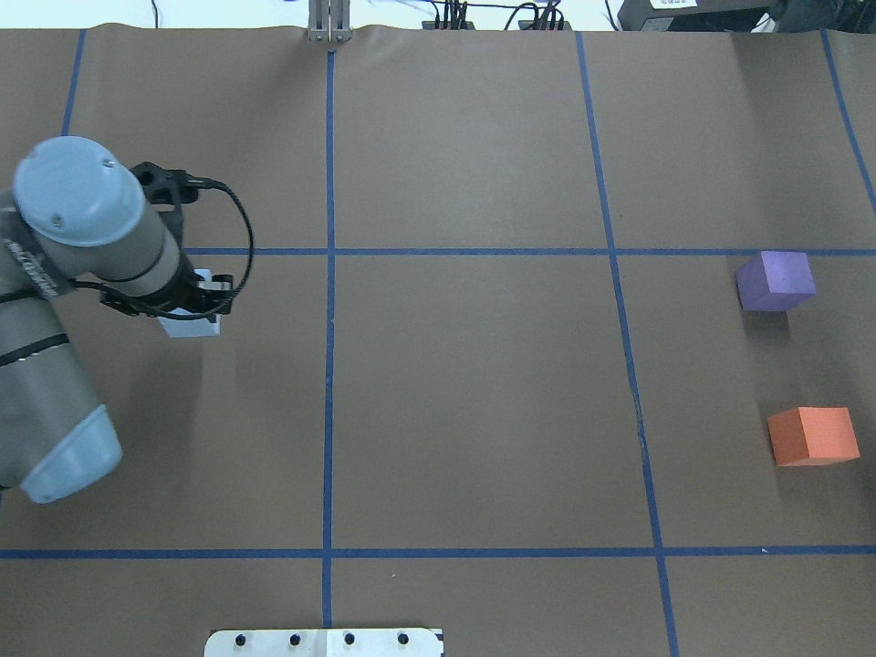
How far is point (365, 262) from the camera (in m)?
0.894
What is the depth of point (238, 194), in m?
0.922
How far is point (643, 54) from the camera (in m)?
1.029
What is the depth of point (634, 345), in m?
0.854
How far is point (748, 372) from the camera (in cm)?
84.4
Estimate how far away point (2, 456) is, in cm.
45.9
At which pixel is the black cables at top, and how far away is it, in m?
(448, 15), 1.136 m
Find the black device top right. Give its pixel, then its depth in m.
(635, 15), 1.154 m
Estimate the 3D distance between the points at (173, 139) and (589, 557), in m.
0.810
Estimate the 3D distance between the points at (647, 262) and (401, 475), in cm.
46.2
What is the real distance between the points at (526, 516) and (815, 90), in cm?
83.4
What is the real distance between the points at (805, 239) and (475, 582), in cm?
67.8
